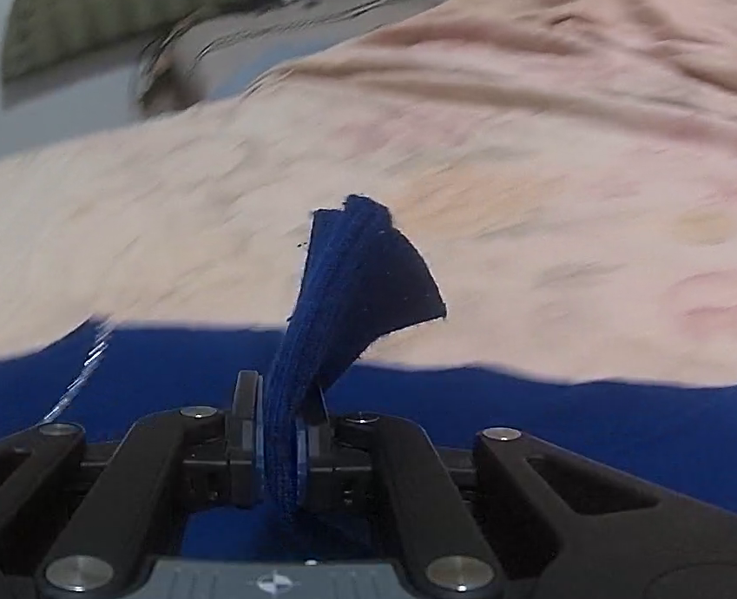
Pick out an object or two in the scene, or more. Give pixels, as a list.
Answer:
- blue sleeve cuff (363,278)

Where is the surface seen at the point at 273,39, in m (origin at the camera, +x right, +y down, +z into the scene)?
(-0.153, -0.438, 1.016)

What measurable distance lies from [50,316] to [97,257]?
0.223 feet

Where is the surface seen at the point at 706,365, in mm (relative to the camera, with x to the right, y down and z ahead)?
(146, 31, 249)

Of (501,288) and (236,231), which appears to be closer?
(501,288)

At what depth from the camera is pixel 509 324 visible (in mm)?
298

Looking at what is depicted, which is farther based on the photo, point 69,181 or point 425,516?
point 69,181

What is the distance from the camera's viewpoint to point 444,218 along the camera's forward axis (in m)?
0.383

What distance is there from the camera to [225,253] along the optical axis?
0.397m

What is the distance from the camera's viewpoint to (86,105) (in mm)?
1345

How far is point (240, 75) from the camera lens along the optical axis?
892mm

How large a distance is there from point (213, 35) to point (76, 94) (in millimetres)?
429

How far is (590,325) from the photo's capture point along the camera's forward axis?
28.6 cm

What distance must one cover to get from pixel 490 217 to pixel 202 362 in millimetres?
184

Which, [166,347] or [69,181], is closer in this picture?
[166,347]

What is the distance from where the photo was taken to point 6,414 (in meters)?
0.290

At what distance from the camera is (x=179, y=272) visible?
0.388 metres

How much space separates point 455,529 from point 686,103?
1.422 ft
